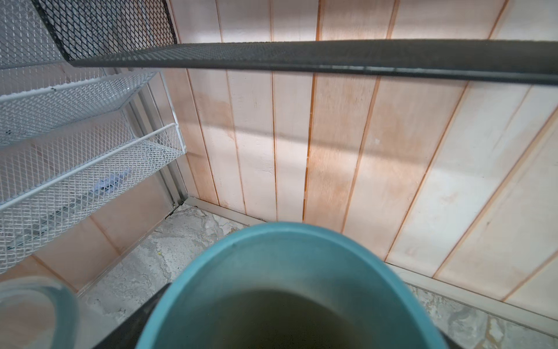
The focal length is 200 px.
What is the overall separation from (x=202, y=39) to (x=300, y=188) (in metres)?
0.23

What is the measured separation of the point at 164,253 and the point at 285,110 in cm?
28.0

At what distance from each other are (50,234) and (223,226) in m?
0.21

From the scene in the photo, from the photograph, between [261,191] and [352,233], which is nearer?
[352,233]

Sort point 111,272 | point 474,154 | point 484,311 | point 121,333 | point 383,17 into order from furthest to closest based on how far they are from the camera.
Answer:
point 111,272, point 484,311, point 474,154, point 383,17, point 121,333

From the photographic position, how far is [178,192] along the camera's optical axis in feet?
1.41

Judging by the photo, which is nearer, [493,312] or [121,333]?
[121,333]

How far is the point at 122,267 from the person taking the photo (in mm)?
301

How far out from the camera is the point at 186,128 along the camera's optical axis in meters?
0.35

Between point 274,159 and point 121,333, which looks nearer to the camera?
point 121,333

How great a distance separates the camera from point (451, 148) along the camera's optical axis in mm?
203

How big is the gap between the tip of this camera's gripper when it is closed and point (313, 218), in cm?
24.7

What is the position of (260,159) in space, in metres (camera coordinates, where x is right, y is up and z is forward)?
(-0.021, 0.031, 0.316)

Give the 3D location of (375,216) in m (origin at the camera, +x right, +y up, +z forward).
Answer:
(0.147, -0.049, 0.279)

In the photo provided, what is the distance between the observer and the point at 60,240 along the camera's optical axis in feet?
0.94

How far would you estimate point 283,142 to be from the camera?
283mm

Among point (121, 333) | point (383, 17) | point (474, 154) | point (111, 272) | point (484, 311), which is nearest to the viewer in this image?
point (121, 333)

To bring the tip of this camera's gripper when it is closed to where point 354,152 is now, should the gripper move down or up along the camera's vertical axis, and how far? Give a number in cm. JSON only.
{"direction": "up", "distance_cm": 8.4}

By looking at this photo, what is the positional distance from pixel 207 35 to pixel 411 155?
281 millimetres

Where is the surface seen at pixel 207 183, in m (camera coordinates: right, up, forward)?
(-0.136, -0.006, 0.403)

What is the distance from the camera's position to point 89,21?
0.511 feet

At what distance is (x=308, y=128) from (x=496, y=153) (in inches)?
7.41

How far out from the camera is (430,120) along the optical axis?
0.653 feet

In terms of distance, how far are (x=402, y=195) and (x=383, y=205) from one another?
0.090ft

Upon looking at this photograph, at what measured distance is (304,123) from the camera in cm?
25.6

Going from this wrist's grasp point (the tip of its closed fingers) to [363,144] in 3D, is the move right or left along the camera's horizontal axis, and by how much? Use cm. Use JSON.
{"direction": "right", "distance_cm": 11.1}

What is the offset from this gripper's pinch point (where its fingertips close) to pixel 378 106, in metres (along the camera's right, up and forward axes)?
(0.115, 0.125, 0.118)
